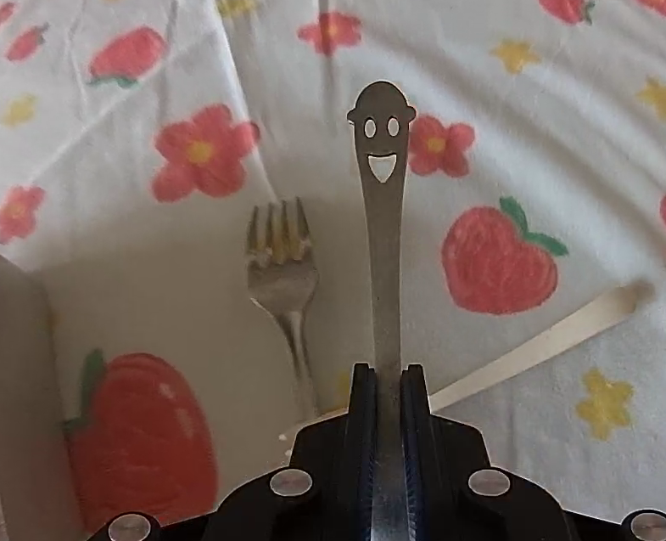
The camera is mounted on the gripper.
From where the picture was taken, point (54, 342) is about 8.3 inches away.
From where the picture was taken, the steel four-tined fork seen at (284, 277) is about 8.2 inches away.
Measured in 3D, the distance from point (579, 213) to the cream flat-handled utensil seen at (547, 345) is 2.5 inches.
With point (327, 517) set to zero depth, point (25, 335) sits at 4.3 inches.
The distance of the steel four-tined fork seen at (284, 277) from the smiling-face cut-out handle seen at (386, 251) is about 2.9 inches.
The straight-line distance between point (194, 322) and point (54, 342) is 2.8 inches.
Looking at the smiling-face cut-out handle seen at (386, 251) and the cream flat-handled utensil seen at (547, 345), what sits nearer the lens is the smiling-face cut-out handle.
